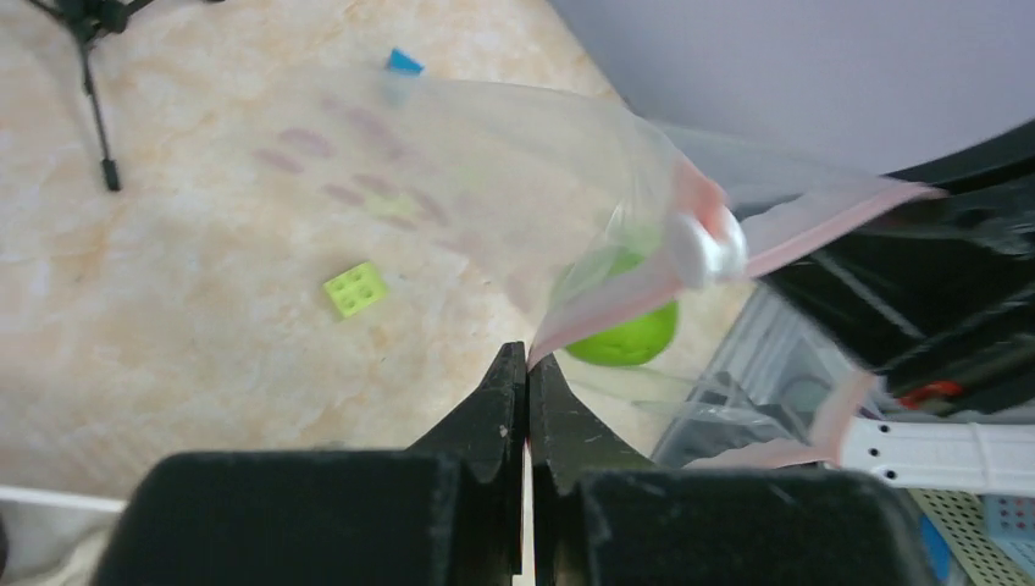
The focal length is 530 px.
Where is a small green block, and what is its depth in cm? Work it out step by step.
Location: (357, 289)
Edges: (333, 302), (380, 276)
Span in the image = sqrt((380 - 333)^2 + (302 - 276)^2) = 54 px
Physical span: about 4.3 cm
Distance = focal length * physical span / span in the image = 530 * 4.3 / 54 = 42.2 cm
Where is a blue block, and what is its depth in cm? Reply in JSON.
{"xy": [400, 61], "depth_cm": 47.7}
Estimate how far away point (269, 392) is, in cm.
39.1
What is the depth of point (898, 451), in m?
0.414
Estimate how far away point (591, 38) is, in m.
0.660
